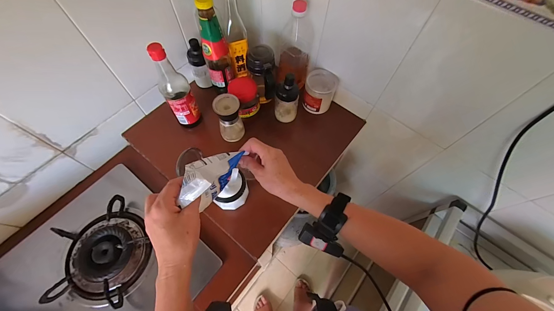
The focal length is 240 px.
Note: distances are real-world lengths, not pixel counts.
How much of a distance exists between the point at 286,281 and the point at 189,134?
37.63 inches

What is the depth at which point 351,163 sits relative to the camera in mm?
926

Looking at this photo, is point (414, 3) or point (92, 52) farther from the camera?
point (92, 52)

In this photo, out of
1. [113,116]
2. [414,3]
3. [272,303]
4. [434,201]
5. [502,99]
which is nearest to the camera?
[414,3]

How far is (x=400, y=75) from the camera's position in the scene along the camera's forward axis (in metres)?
0.79

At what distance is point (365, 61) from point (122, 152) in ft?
2.32

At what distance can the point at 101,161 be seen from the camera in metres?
0.66

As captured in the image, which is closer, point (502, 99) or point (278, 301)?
point (502, 99)

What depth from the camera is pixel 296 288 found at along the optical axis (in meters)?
1.20

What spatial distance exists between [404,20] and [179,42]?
0.54 m

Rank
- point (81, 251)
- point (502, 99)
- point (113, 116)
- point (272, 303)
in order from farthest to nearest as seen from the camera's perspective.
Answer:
point (272, 303)
point (113, 116)
point (81, 251)
point (502, 99)

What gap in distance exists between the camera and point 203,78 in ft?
2.39

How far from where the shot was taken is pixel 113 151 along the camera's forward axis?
663mm

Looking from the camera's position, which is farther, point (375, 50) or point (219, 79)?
point (219, 79)

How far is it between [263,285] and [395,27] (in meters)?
1.24

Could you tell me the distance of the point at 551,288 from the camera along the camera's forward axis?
0.48 metres

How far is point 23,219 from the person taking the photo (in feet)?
1.91

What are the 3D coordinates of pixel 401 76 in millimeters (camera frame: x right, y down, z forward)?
(414, -263, 788)

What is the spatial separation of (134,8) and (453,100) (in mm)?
826

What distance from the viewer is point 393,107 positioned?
0.86m

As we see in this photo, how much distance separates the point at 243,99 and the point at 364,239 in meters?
0.43

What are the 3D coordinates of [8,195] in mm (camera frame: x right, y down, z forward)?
(-589, 88, 520)

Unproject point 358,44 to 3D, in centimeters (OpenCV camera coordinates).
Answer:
(18.9, -26.0, 55.4)
